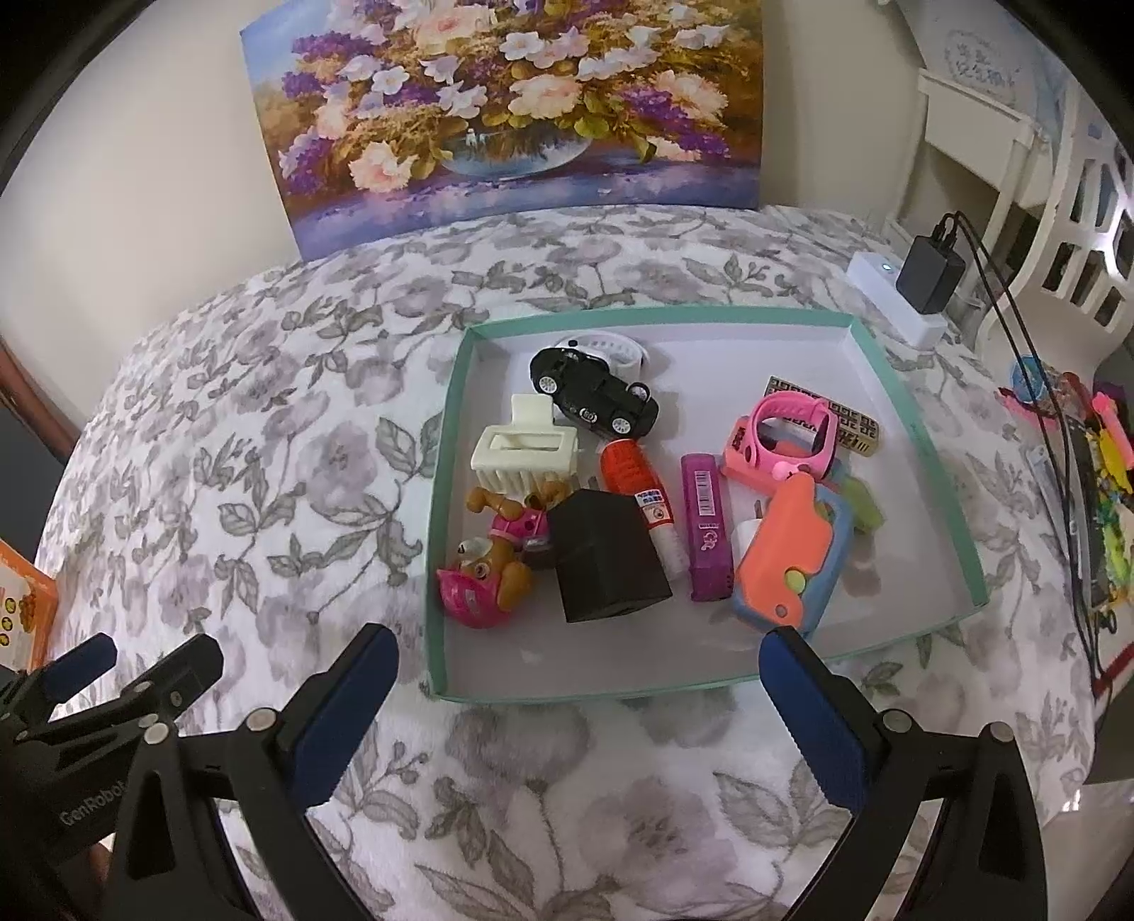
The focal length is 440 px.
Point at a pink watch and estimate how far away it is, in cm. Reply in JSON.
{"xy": [787, 436], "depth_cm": 22.5}
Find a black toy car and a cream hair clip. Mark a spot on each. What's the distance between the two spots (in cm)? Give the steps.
Black toy car: at (594, 392), depth ≈ 22.7 cm
Cream hair clip: at (521, 454), depth ≈ 21.6 cm
Offset in the image plane ≈ 5.0 cm
Depth offset = 22.7 - 21.6 = 1.1 cm
Total distance = sqrt(offset in the image plane^2 + depth offset^2) = sqrt(5.0^2 + 1.1^2) = 5.1 cm
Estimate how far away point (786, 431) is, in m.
0.247
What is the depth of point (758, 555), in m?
0.163
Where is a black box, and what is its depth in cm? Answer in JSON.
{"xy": [607, 567], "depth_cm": 16.8}
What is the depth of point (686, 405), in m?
0.261
